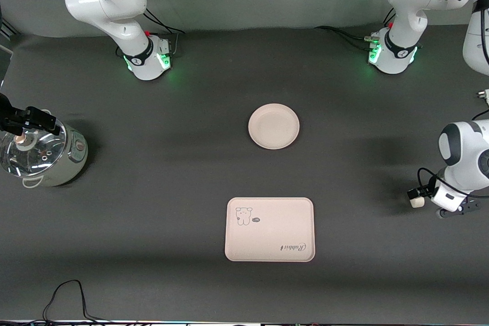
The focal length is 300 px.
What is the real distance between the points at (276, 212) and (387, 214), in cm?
38.4
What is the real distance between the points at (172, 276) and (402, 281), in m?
0.75
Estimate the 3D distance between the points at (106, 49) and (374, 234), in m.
1.37
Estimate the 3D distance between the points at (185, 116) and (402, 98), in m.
0.88
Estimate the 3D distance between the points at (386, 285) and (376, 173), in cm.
37.9
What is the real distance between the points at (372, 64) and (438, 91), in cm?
28.4
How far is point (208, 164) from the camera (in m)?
1.12
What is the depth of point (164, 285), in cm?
97.9
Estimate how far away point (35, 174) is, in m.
1.00
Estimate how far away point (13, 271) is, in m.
1.02
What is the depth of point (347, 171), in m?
1.09
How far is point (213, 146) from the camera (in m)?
1.15
